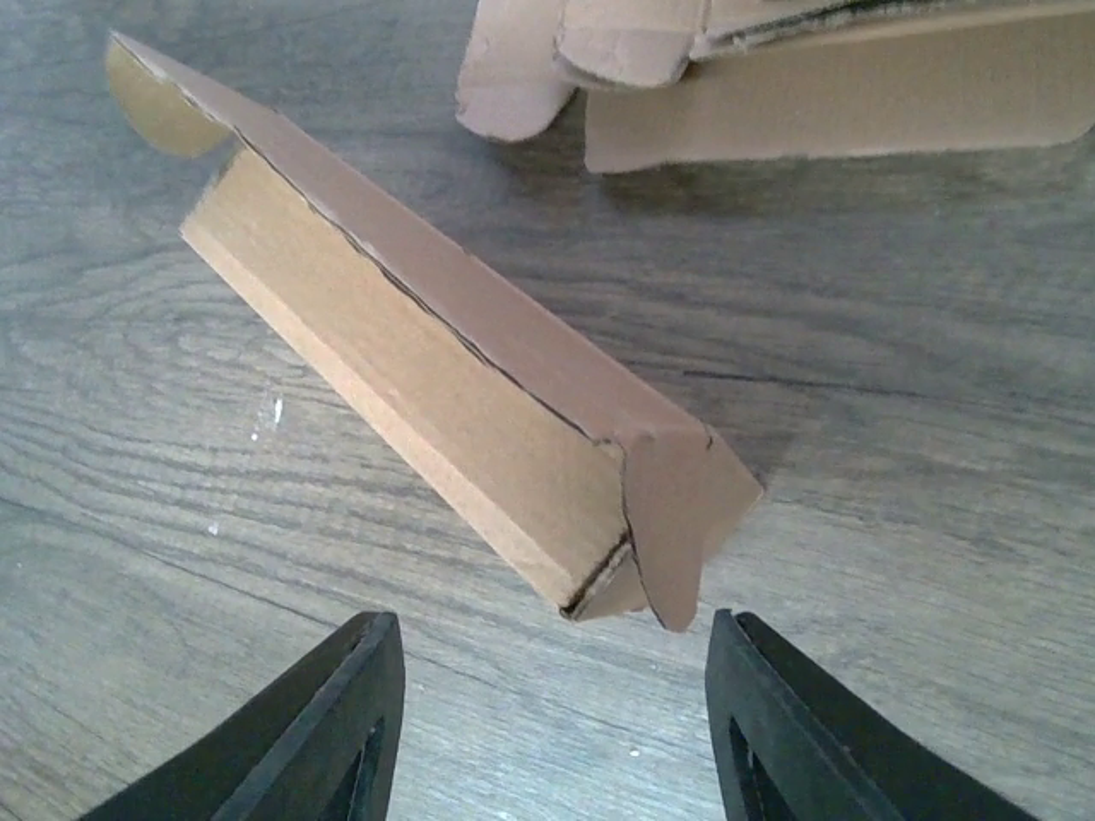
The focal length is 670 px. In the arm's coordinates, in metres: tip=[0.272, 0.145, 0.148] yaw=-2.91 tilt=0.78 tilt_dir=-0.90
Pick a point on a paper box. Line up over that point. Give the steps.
Paper box: at (594, 486)
Going straight down, the gripper lands at: (716, 615)
Error right in the picture ≈ -0.008 m
Error up in the picture ≈ 0.030 m
Picture right, in the arm's axes = (cos(yaw), sin(yaw)) = (cos(-2.91), sin(-2.91)) = (-0.973, -0.230)
Picture up, in the arm's axes = (-sin(yaw), cos(yaw)) = (0.230, -0.973)
Move = error right × picture right + error up × picture up = -0.008 × (-0.973, -0.230) + 0.030 × (0.230, -0.973) = (0.015, -0.027) m
Target = tip + move = (0.272, 0.145) + (0.015, -0.027) = (0.287, 0.118) m
Length of the move = √(0.015² + (-0.027)²) = 0.031 m
Lined up before moving (within 0.02 m)? 0.031 ≥ 0.02, so no
